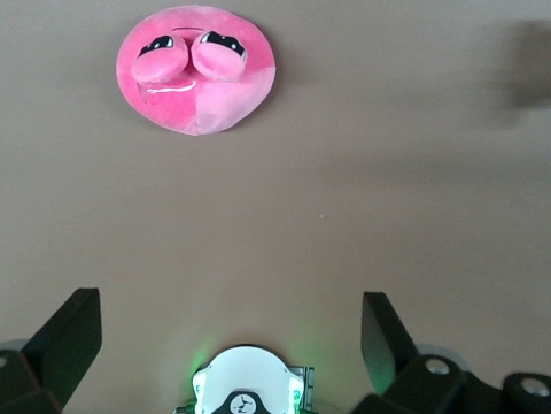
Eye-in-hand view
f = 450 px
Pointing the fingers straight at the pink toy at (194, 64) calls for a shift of 2in to the left and 5in up.
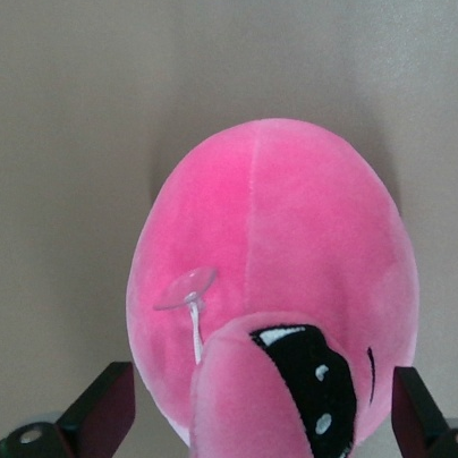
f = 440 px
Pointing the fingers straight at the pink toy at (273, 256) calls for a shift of 0in to the right and 2in up.
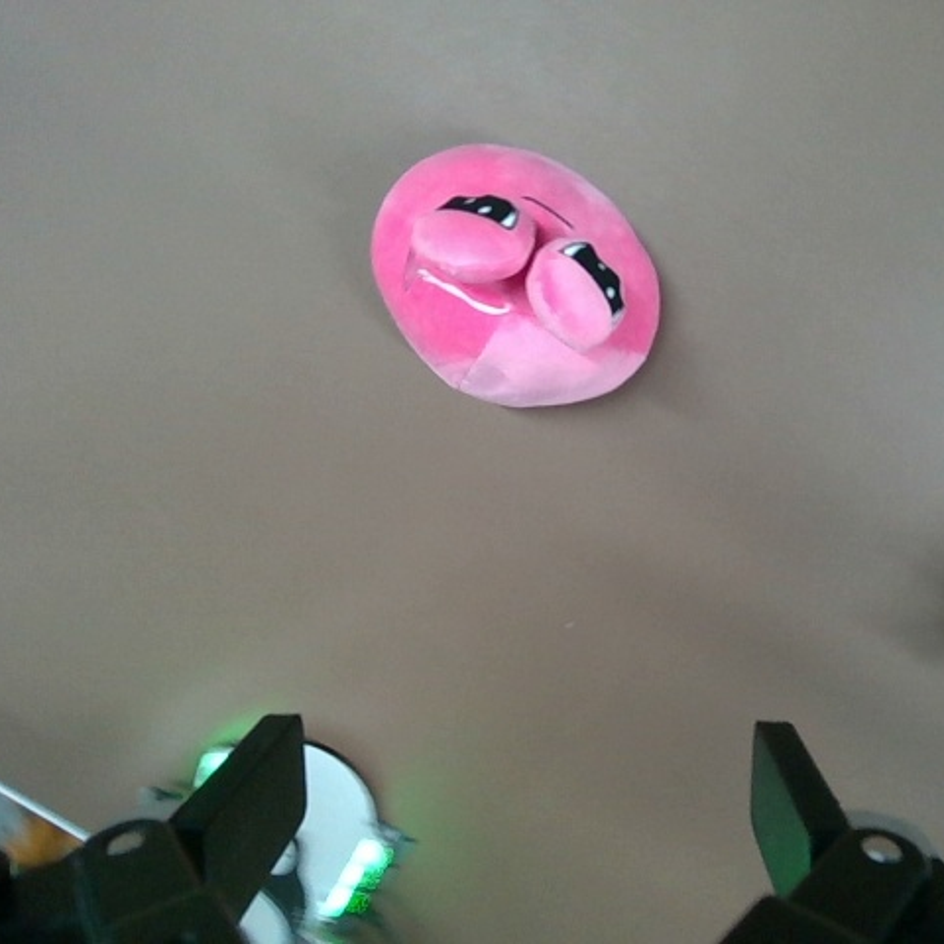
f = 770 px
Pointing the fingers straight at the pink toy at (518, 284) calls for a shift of 1in to the left and 6in up.
